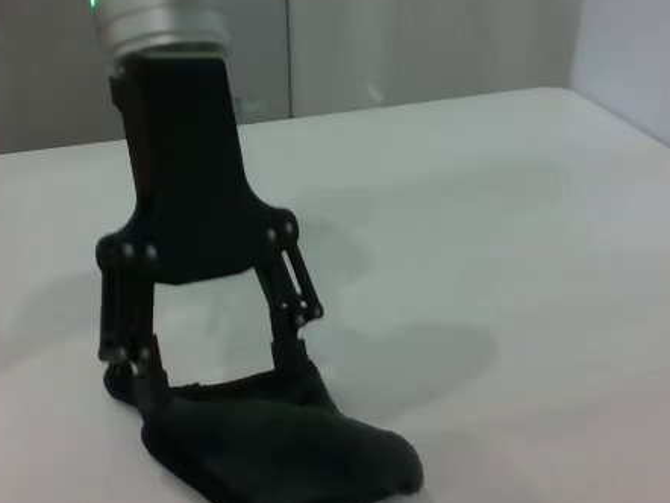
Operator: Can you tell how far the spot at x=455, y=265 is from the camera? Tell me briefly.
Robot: Roughly 23.3in.
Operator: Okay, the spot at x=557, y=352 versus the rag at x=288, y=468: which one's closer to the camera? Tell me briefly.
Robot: The rag at x=288, y=468 is closest.
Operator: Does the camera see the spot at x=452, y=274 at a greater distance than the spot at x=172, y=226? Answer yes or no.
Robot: Yes.
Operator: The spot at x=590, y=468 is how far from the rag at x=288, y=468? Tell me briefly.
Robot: I'd say 5.6in.
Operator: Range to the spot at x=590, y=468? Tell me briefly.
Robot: Roughly 17.2in from the viewpoint.
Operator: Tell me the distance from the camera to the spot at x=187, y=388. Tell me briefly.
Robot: Roughly 17.9in.
